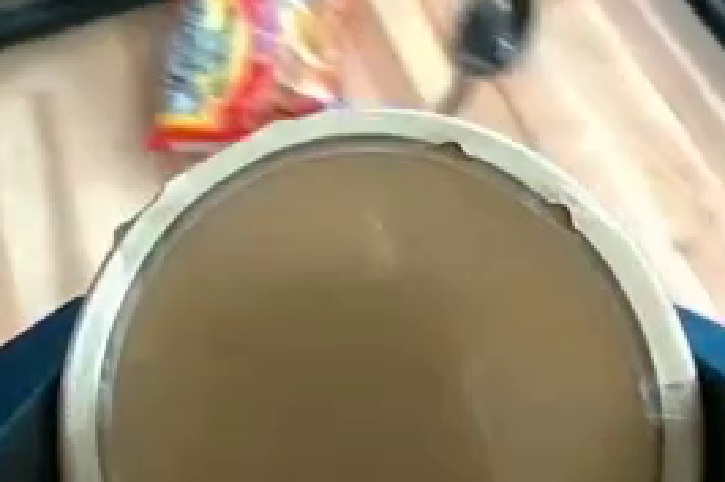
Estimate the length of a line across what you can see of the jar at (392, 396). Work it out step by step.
Actual size ≈ 5.8 cm
Edges: (61, 396), (699, 396)
Size in the image = 699 - 61 = 638 px
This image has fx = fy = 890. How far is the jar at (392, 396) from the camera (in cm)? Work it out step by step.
Distance = focal length · actual size / size in the image = 890 · 5.8 / 638 = 8.1 cm
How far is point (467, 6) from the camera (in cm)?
56.3
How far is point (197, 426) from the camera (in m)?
0.080
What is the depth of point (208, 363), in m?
0.081
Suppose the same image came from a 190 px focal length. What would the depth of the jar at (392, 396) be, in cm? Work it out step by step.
Distance = focal length · actual size / size in the image = 190 · 5.8 / 638 = 1.7 cm
